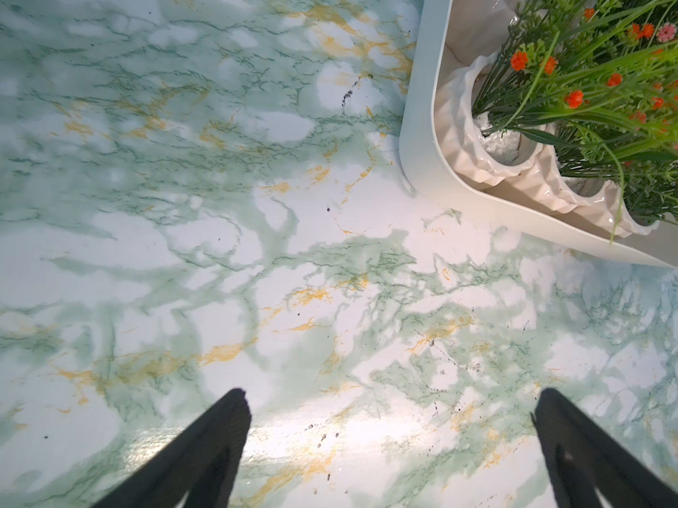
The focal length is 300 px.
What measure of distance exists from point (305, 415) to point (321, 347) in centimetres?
4.9

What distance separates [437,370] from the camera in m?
0.277

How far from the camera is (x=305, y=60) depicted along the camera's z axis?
24.5 centimetres

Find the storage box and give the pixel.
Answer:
(423, 132)

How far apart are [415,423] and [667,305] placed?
443mm

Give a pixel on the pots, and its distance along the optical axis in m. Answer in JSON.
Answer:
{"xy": [463, 128], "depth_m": 0.191}

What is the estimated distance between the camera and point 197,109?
0.226 meters

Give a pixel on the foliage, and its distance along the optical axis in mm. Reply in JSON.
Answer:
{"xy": [615, 101], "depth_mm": 132}

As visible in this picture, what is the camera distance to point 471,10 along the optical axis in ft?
0.767

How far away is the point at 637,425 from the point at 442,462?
0.319m

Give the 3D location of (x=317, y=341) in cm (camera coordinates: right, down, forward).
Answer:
(-1.4, 6.5, 24.8)

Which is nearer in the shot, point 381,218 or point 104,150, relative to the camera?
point 104,150

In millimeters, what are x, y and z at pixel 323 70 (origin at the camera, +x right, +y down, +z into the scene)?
(-12, -146, 249)

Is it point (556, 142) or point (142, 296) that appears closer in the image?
point (556, 142)

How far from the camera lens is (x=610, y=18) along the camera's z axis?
0.137 m

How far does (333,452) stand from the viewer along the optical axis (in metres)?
0.251

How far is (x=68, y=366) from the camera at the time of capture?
21.1 centimetres

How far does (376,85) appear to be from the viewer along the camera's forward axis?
0.261 meters

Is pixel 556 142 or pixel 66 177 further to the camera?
pixel 66 177

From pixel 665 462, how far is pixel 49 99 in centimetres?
75.8
